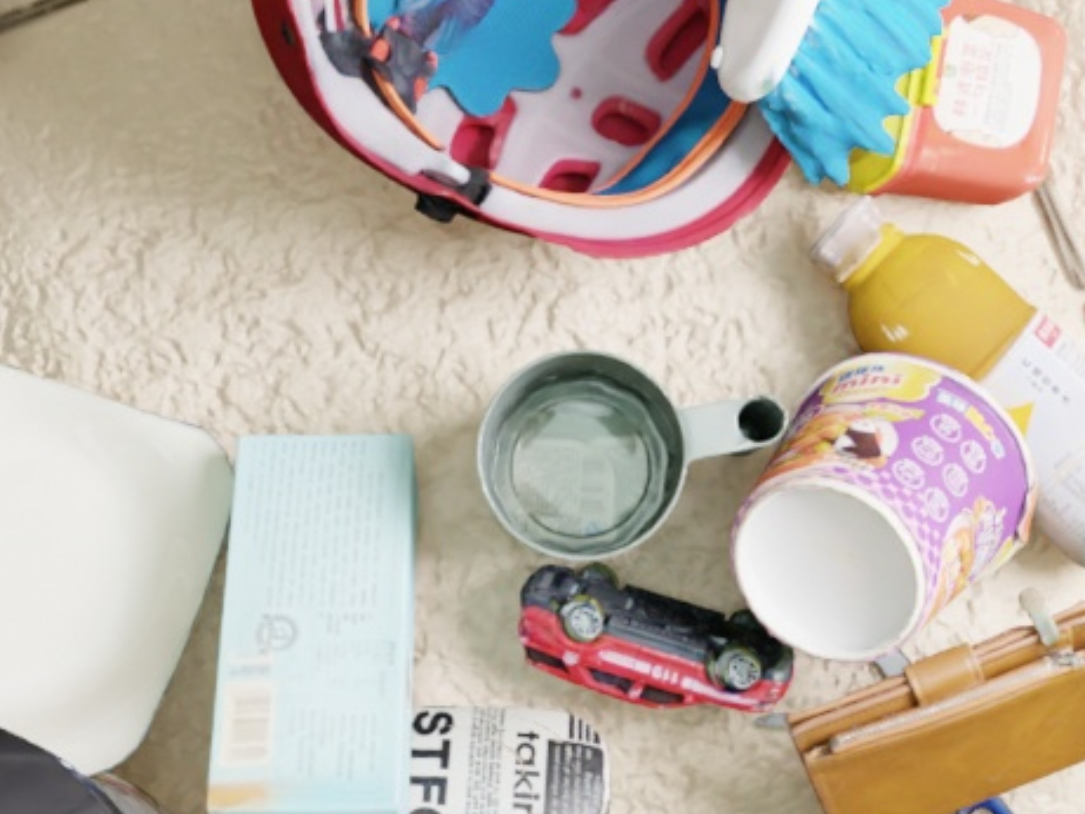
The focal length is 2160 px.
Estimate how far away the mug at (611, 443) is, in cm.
89.6
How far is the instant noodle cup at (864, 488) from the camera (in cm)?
87.5
